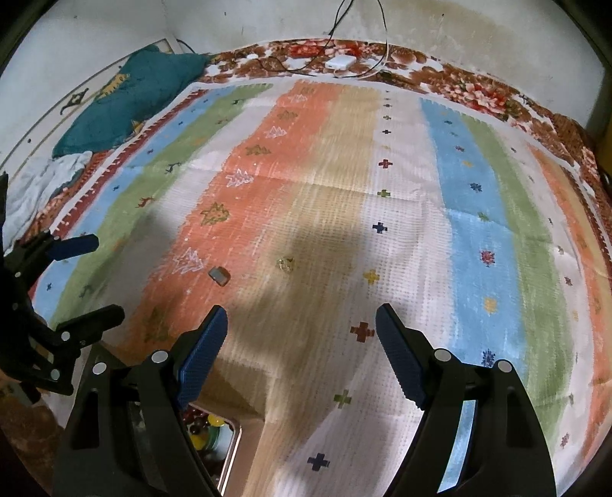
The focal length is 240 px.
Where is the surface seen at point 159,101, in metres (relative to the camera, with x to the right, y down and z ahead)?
(-0.445, -0.457, 0.509)

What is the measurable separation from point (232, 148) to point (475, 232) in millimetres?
376

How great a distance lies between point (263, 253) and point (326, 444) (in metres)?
0.186

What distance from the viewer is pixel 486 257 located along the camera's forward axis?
0.213 meters

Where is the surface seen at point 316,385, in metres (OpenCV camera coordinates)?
(0.009, 0.106, 0.163)

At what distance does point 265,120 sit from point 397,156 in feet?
0.830

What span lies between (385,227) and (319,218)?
7.2 centimetres

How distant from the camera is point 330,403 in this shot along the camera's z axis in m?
0.153

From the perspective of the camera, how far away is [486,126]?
0.393 meters

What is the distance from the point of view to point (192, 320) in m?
0.197

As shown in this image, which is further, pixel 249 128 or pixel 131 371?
pixel 249 128

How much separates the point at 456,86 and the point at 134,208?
2.878 ft

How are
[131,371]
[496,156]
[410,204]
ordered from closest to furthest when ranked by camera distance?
[131,371] → [410,204] → [496,156]

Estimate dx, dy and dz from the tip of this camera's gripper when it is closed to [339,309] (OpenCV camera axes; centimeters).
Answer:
(2.9, 1.4, 7.0)

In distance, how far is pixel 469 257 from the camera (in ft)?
0.705

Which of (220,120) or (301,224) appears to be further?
(220,120)

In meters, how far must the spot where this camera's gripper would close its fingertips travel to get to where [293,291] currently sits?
0.083

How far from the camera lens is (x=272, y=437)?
13.9cm

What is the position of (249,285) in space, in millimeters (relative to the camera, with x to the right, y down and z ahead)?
(-52, 33, 217)

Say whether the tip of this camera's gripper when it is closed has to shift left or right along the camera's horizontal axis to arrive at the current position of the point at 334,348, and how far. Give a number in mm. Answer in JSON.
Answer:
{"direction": "right", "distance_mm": 23}

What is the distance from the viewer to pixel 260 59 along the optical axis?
0.640 m

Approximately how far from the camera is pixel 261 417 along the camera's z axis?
15.2 centimetres

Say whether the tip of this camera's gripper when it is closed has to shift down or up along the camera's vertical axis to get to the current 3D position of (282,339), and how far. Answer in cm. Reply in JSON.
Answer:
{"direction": "down", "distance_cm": 3.8}

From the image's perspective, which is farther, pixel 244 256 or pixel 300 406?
pixel 244 256

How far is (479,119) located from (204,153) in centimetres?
65.3

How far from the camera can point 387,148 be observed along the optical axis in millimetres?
325

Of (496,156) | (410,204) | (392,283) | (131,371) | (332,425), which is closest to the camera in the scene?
(131,371)
